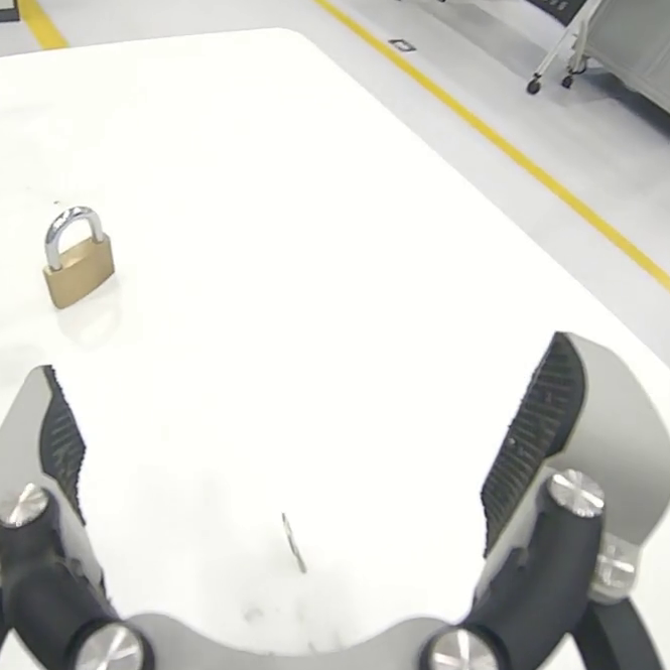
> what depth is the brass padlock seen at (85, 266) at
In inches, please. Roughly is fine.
Approximately 12 in
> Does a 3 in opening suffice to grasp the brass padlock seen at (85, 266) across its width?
Yep
